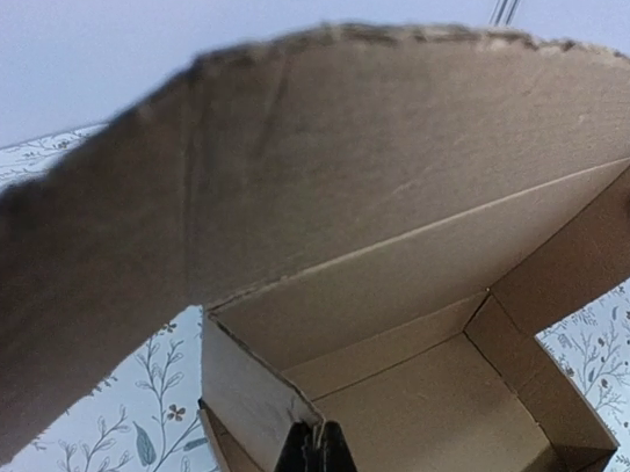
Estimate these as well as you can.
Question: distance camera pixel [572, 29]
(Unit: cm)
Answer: 55.2

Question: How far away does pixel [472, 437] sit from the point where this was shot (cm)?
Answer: 29.0

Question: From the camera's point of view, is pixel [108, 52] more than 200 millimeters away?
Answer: Yes

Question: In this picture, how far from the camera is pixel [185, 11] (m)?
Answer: 0.424

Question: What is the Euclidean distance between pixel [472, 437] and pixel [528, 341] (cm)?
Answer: 9.6

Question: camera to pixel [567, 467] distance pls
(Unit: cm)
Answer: 27.3

